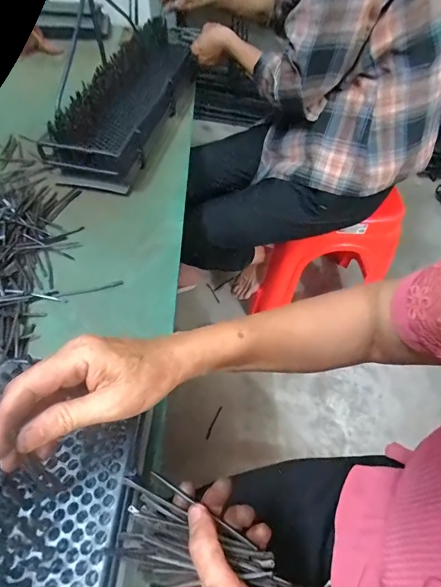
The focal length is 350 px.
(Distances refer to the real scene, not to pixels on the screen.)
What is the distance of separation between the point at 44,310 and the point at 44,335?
4.0 centimetres

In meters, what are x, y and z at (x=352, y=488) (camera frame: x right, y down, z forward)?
(0.129, 0.190, 0.343)

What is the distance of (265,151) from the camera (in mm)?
829

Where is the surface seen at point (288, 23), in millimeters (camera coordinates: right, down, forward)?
(114, -450, 586)

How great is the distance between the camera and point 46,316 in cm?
47.2

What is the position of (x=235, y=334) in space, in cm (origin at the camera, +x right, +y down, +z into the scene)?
(1.2, 3.5, 29.6)

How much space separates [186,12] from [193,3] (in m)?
0.03

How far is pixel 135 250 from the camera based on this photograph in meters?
0.55

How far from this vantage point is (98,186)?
0.64 metres

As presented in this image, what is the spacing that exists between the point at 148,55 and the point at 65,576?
0.90 meters

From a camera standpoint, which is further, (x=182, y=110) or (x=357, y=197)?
(x=182, y=110)

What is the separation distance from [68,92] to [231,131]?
4.965 ft

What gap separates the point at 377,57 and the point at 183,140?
0.41m

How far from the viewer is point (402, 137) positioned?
2.134 feet

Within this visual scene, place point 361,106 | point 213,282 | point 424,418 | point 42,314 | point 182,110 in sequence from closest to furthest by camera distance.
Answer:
point 42,314, point 361,106, point 182,110, point 424,418, point 213,282

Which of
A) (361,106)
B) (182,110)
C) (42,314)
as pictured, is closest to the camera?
(42,314)

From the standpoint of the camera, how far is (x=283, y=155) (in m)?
0.76

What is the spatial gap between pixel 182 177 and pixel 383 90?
387mm

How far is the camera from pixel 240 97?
1.86 m

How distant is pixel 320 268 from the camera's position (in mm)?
1408

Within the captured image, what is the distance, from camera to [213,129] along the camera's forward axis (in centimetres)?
198.7

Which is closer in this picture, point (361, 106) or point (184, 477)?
point (361, 106)
